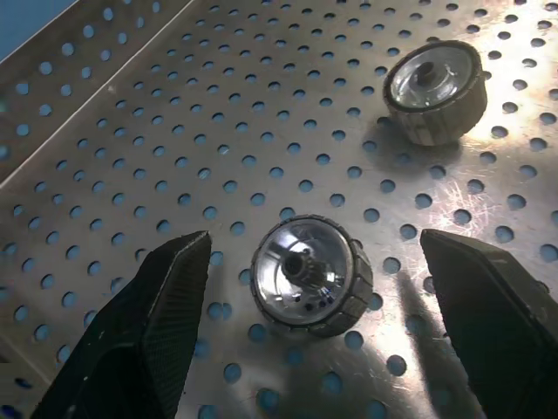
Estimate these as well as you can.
Operator: Work out how far the spot at [77, 51] is from the camera's viewpoint. (Unit: centimetres)
Robot: 19.3 cm
Operator: Which is farther away in this picture, the spot at [465, 333] or the spot at [29, 227]?
Robot: The spot at [29, 227]
Operator: How much more distant than the spot at [384, 220] is the spot at [38, 138]? (Unit: centimetres)
Robot: 5.4 cm
Operator: Depth reading at the spot at [240, 162]? (Unit: centimetres)
Robot: 16.2 cm
Operator: Give the 3D distance separating the spot at [240, 162] and the spot at [465, 333]. (Unit: centimetres)
Robot: 11.5 cm
